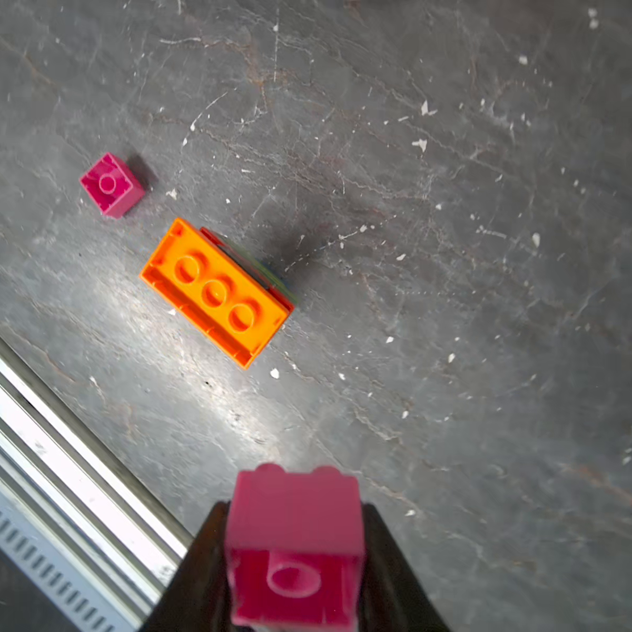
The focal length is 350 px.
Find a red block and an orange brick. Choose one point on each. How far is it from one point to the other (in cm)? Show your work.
Red block: pixel (109, 180), depth ≈ 26.9 cm
Orange brick: pixel (210, 290), depth ≈ 16.3 cm
Offset in the image plane ≈ 13.4 cm
Depth offset = 26.9 − 16.3 = 10.6 cm
Distance = √(offset in the image plane² + depth offset²) = √(13.4² + 10.6²) = 17.1 cm
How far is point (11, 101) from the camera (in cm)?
28.6
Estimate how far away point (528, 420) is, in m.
0.284
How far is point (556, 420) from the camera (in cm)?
28.3
